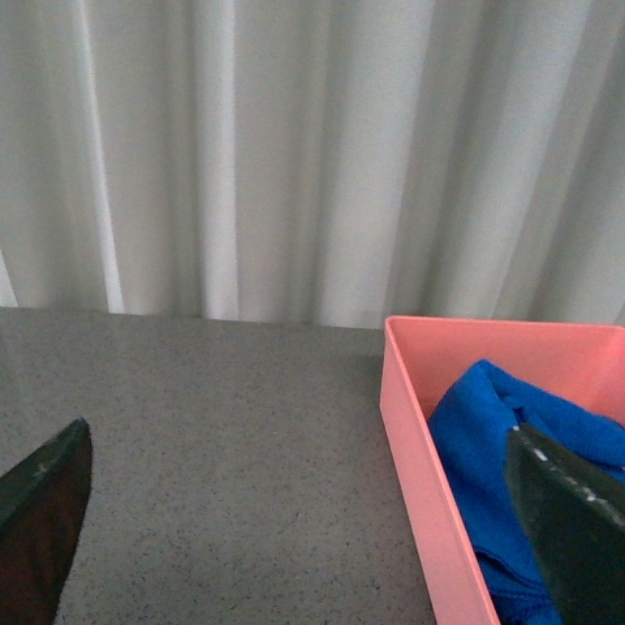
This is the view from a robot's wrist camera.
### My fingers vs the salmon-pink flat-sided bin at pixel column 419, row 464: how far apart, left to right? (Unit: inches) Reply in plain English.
The left-right offset of the salmon-pink flat-sided bin at pixel column 419, row 464 with respect to the end effector is 4.8 inches right.

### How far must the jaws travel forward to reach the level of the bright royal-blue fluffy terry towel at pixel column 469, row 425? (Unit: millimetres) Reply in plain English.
Looking down the gripper's axis, the fingertips are behind the bright royal-blue fluffy terry towel at pixel column 469, row 425 by 244 millimetres.

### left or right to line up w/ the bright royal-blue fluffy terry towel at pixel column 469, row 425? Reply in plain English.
To reach the bright royal-blue fluffy terry towel at pixel column 469, row 425, the hand has to go right.

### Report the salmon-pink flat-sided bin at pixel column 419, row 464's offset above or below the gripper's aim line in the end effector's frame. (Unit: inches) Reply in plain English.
For the arm to point straight at the salmon-pink flat-sided bin at pixel column 419, row 464, its up/down shift in the tool frame is 8.5 inches down.

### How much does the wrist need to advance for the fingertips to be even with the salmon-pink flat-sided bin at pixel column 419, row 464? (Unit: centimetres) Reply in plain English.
Measured along the approach axis, the fingertips are short of the salmon-pink flat-sided bin at pixel column 419, row 464 by 20.4 centimetres.

